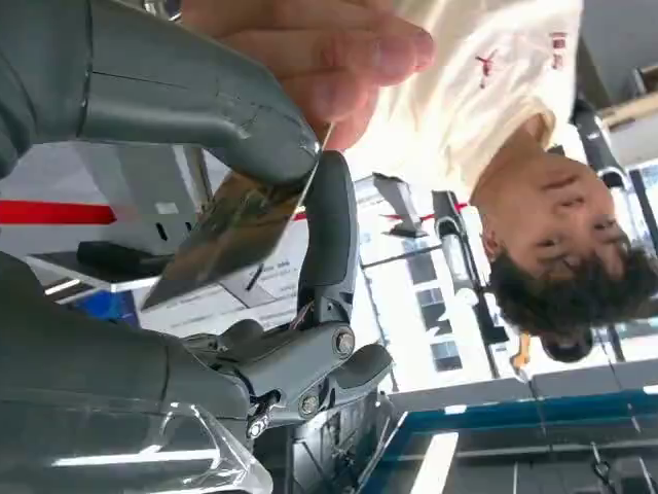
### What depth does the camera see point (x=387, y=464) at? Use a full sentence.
Point (x=387, y=464) sits 3.66 m from the camera.

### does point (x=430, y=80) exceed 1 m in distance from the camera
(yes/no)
No.

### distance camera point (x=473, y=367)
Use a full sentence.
In camera coordinates, point (x=473, y=367) has a depth of 5.20 m.

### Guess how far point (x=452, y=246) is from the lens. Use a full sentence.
The z-distance from the camera to point (x=452, y=246) is 1.84 m.

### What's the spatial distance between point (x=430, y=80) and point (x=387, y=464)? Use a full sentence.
Point (x=387, y=464) lies at a distance from point (x=430, y=80) of about 3.63 m.

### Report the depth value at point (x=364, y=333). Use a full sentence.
From the look of it, point (x=364, y=333) is 5.61 m from the camera.

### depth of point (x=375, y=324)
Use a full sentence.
Point (x=375, y=324) has a depth from the camera of 5.58 m.

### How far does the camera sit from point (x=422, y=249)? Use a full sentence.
In this image, the depth of point (x=422, y=249) is roughly 5.39 m.

